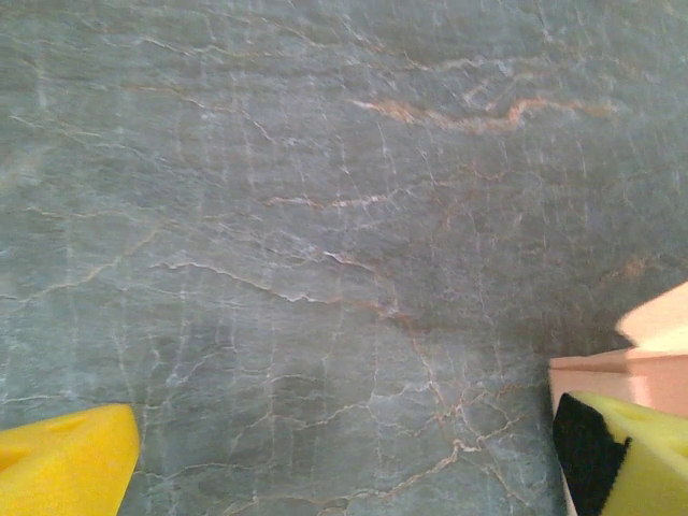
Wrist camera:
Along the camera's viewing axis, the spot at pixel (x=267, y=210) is 18.3 cm out.
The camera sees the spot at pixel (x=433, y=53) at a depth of 23.0 cm.
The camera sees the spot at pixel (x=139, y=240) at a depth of 16.4 cm.
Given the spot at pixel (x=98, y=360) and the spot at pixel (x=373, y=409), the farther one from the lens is the spot at pixel (x=373, y=409).
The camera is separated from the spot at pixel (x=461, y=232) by 21.1 cm.
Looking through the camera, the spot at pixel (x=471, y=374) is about 19.7 cm away.
